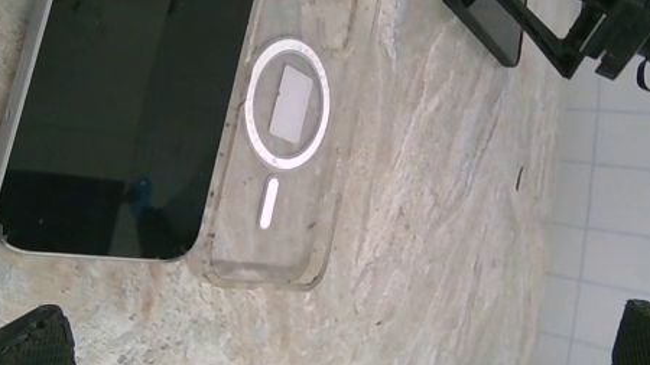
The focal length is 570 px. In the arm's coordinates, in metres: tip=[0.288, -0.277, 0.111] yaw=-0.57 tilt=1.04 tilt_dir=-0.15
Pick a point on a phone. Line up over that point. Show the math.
Phone: pixel (100, 169)
Spot straight below the gripper: (34, 243)
Gap right in the picture ≈ 0.020 m
Gap up in the picture ≈ 0.017 m
Picture right, in the arm's axes = (cos(yaw), sin(yaw)) = (cos(-0.57), sin(-0.57)) = (0.842, -0.540)
Picture up, in the arm's axes = (-sin(yaw), cos(yaw)) = (0.540, 0.842)
Move = gap right × picture right + gap up × picture up = 0.020 × (0.842, -0.540) + 0.017 × (0.540, 0.842) = (0.026, 0.004) m
Goal = tip + move = (0.288, -0.277) + (0.026, 0.004) = (0.314, -0.273) m
Length of the move = √(0.026² + 0.004²) = 0.026 m
Lined up before the move (within 0.02 m)? 0.026 ≥ 0.02, so no
